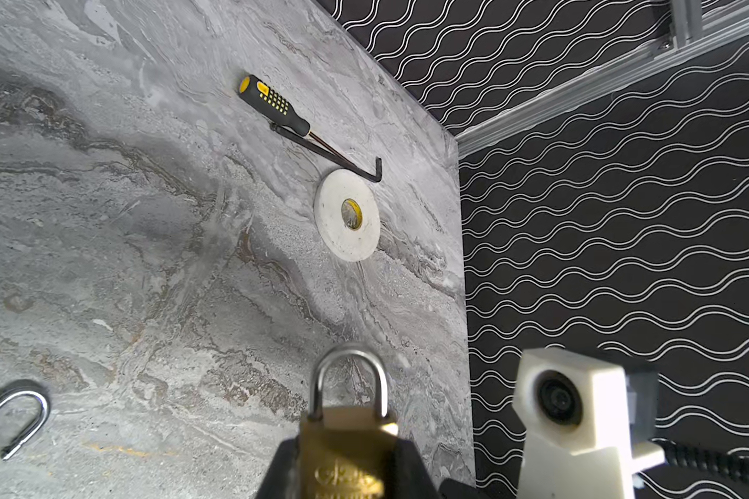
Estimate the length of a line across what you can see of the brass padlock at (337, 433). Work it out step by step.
Actual size: about 2.4 cm
Opposite edges: (299, 431), (396, 437)
Size in the image = sqrt((396 - 299)^2 + (437 - 431)^2) = 97 px
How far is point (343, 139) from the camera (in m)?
0.512
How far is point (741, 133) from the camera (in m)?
0.501
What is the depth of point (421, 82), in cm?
70.1
